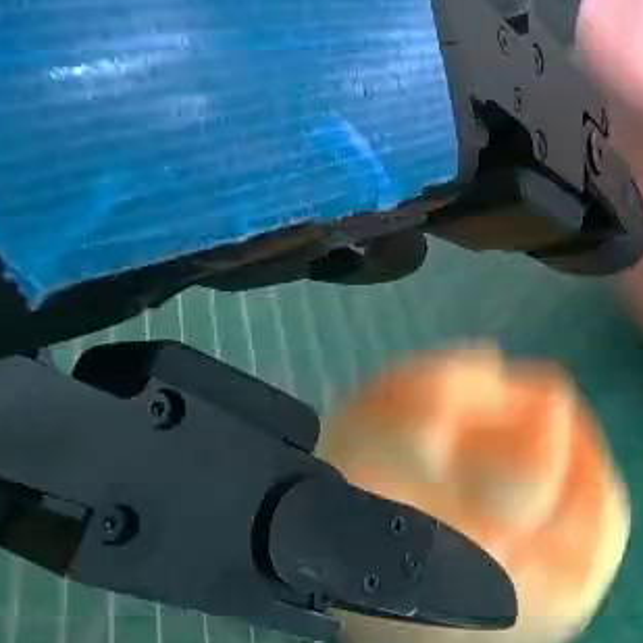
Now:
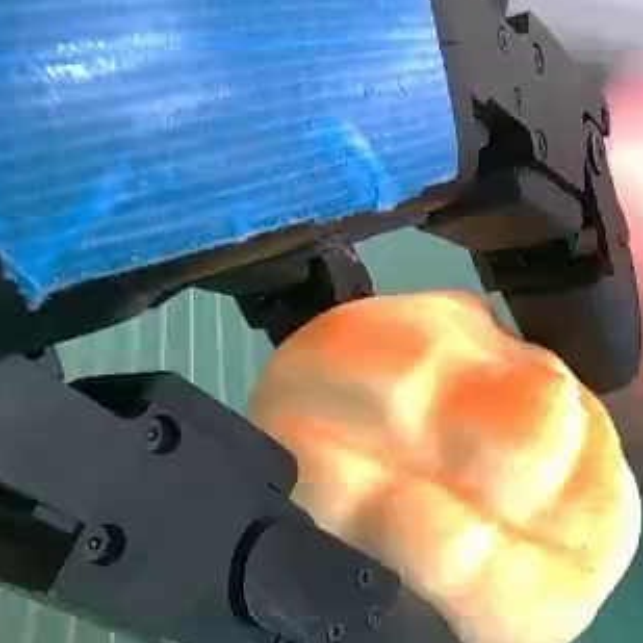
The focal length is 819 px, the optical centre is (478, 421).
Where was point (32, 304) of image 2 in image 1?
on the gripper
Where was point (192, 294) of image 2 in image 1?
hidden
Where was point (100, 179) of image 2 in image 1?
on the gripper
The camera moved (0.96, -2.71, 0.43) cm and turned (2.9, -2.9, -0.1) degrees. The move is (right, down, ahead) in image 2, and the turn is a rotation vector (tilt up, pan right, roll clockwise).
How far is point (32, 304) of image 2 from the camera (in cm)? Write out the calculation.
Match in image 1: it moves with the camera, so can't triangulate
Depth by eye ≈ 5.5 cm
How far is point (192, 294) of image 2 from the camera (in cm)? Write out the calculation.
Match in image 1: hidden, so can't triangulate
Depth by eye ≈ 30.8 cm
